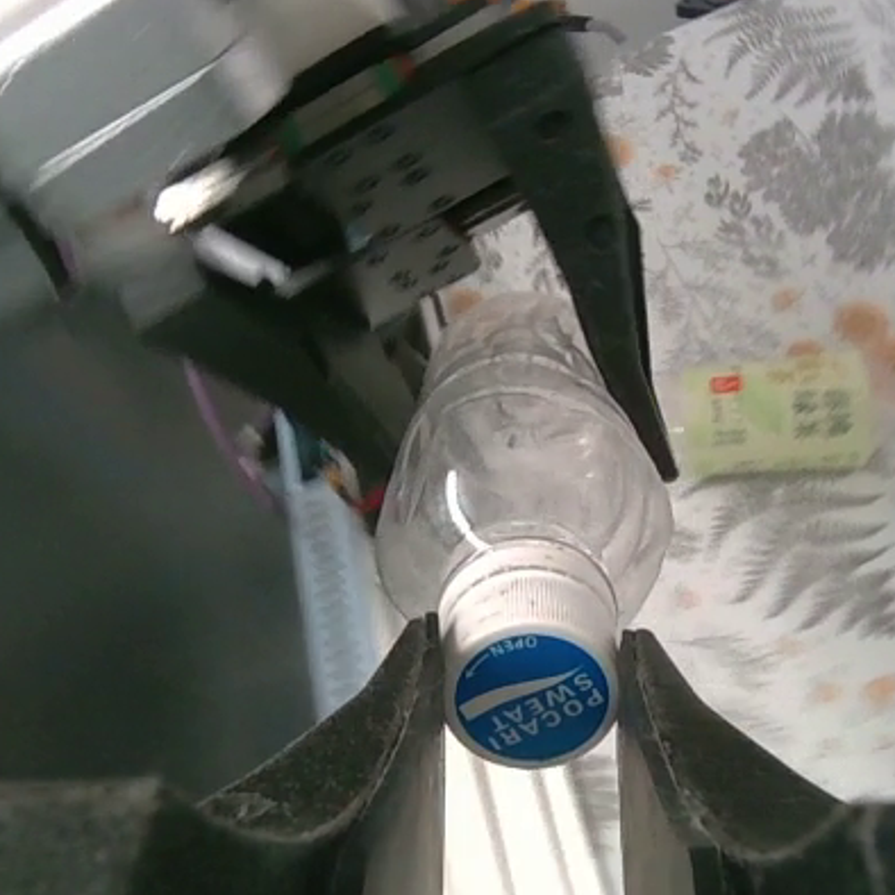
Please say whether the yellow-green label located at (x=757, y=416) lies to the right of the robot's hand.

yep

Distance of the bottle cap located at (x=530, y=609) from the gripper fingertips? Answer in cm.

1.3cm

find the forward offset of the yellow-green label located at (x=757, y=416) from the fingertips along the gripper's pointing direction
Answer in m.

0.274m

